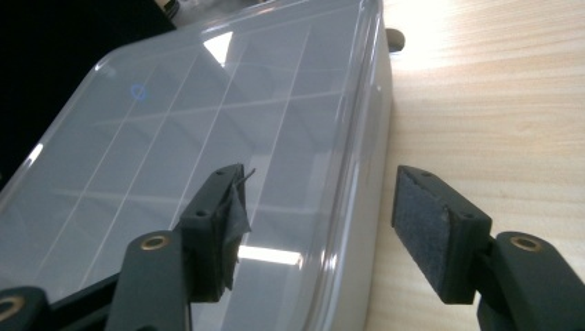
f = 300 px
**What depth would a depth sensor at the camera report for the surface at [538, 113]? I need it in centimetres. Answer in a sentence.**
Relative to the camera, the surface at [538, 113] sits at a depth of 18.3 cm.

**Would you say the box near [171, 138] is behind the surface at [555, 102], depth-wise, from the camera's view?**
yep

**whether the surface at [80, 124] is farther from the viewer than the surface at [374, 202]**
yep

